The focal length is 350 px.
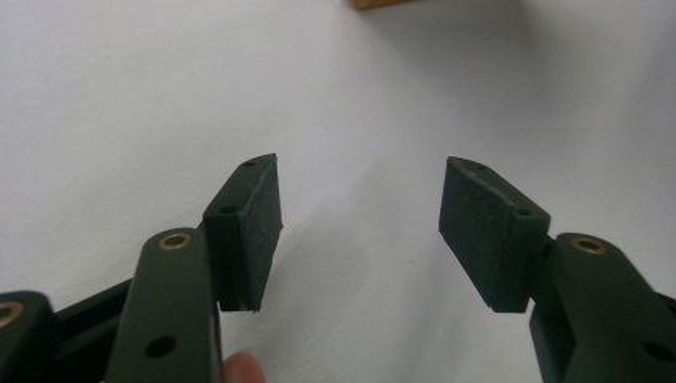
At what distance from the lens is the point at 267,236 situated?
0.300 ft

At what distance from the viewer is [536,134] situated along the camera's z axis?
16.6 cm

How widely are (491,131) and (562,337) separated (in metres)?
0.120

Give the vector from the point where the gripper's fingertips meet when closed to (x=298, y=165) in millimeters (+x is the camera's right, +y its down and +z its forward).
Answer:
(-21, -6, 36)

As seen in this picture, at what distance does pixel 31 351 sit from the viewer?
53mm

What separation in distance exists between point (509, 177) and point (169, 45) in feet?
0.567

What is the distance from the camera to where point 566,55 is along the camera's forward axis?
197mm

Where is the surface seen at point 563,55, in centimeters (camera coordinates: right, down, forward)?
(12.9, -7.9, 19.7)

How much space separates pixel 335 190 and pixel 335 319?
0.050 metres

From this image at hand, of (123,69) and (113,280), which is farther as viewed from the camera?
(123,69)

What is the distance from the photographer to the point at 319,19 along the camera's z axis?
0.192 m

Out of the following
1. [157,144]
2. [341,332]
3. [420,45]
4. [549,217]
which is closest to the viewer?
[549,217]

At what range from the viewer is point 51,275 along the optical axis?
11.3 cm

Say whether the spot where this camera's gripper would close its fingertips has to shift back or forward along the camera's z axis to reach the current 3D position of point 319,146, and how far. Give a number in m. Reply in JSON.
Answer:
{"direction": "forward", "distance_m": 0.042}

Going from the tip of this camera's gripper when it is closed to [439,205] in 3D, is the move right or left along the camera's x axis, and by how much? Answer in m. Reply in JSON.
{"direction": "right", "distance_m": 0.037}

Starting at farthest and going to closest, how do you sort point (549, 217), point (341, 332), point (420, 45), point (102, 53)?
point (420, 45)
point (102, 53)
point (341, 332)
point (549, 217)

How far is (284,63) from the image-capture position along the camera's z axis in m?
0.173

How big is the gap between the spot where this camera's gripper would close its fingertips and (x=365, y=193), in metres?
0.034

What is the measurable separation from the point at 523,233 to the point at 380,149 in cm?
8.7

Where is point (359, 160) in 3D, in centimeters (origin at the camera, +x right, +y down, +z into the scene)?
(0.9, -1.3, 14.8)

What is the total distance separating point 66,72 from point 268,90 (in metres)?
0.091

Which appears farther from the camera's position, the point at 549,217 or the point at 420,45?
the point at 420,45

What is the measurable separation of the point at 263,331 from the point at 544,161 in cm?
14.0

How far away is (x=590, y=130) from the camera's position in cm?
17.1

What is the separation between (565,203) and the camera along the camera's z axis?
0.148m

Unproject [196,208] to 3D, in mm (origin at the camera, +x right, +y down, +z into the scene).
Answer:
(-53, 6, 130)

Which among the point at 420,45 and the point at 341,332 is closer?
the point at 341,332
